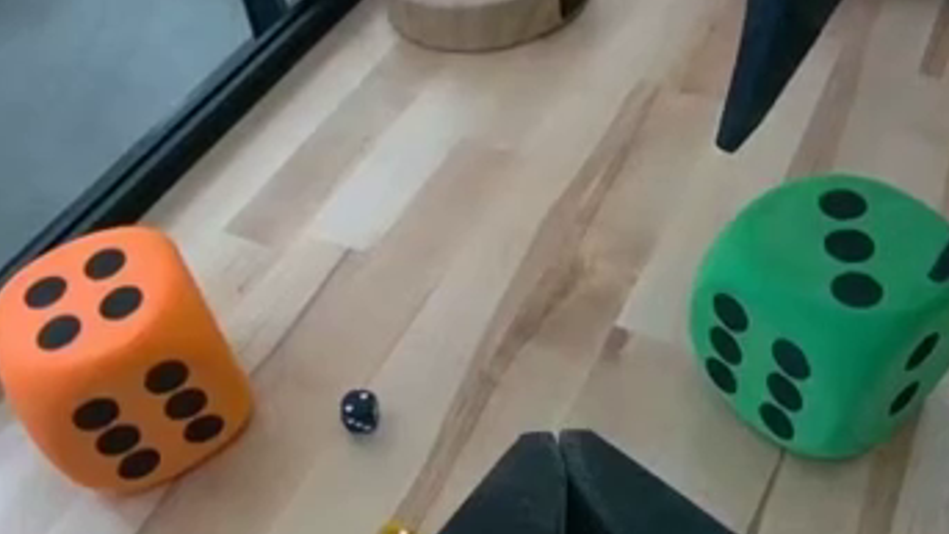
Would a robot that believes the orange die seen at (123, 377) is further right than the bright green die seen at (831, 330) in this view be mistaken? yes
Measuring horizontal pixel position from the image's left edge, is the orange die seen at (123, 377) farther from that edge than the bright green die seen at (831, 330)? no
